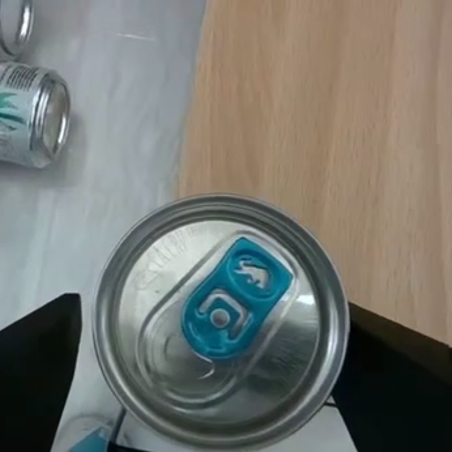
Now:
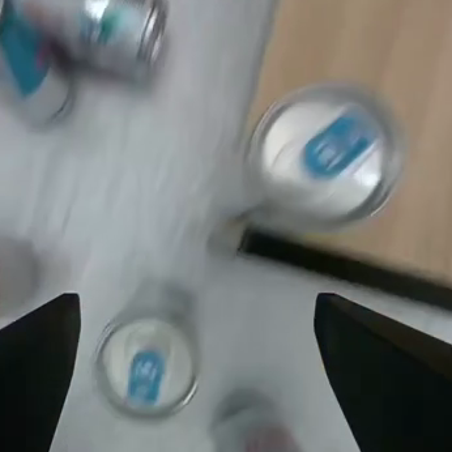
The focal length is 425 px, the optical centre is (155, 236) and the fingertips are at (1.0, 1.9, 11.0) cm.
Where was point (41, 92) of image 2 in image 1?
out of view
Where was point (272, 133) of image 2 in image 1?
[134, 278]
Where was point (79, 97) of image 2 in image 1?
out of view
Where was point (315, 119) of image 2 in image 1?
[202, 252]
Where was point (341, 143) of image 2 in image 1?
[240, 291]
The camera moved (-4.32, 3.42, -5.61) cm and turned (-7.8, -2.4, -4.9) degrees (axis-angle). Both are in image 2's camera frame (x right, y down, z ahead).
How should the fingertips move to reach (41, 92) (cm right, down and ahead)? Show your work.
In image 1: out of view, so can't triangulate
Estimated depth ≈ 27.7 cm
Right of the camera = (x - centre x) × depth / focal length = (41 - 155) × 27.7 / 425 = -7.4 cm
Down from the camera = (y - centre y) × depth / focal length = (92 - 236) × 27.7 / 425 = -9.4 cm
From the fingertips = (right, down, depth) - fingertips = (-7.4, -9.4, 27.7) - (1.0, 1.9, 11.0) = (-8.4, -11.3, 16.7) cm
If I closed now, would that point be between the fingertips? no
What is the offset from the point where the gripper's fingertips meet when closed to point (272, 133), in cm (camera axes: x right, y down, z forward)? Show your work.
In image 1: (134, 278)
Lens distortion: small
Corrected for the turn = (134, 278) rotated by (7.8, 2.4, 4.9) degrees = (151, 219)
Shift in x = 151 - 272 = -121 px
Pixels from centre = 151 - 155 = -4 px
Depth = (focal length × move right - pixels from centre × move ahead) / shift = (425 × (-4.32) - (-4) × (-5.61)) / (-121) = (-1836 - 22.44) / (-121) = -1858.44 / (-121) = 15.4 cm
Right of the camera = (x - centre x) × depth / focal length = (272 - 155) × 15.4 / 425 = 4.2 cm
Down from the camera = (y - centre y) × depth / focal length = (133 - 236) × 15.4 / 425 = -3.7 cm
From the fingertips = (right, down, depth) - fingertips = (4.2, -3.7, 15.4) - (1.0, 1.9, 11.0) = (3.2, -5.6, 4.4) cm
If I closed now, would that point be between the fingertips? no
